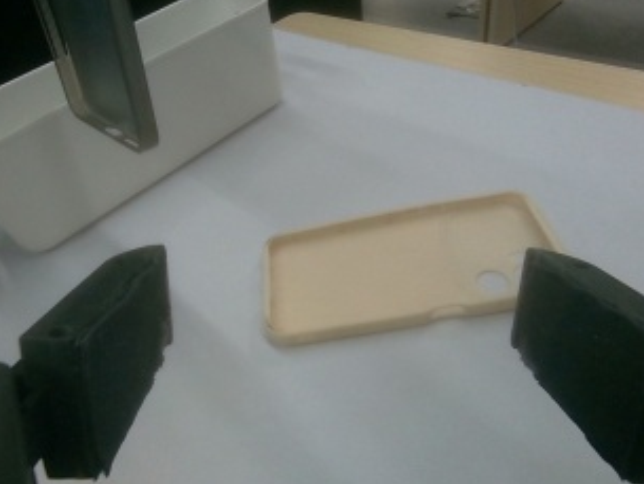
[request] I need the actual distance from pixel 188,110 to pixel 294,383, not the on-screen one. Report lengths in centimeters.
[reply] ~24.2cm
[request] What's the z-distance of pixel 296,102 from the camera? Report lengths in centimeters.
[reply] ~43.3cm
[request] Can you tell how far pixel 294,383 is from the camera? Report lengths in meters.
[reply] ~0.237m
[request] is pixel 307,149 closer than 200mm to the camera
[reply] nope
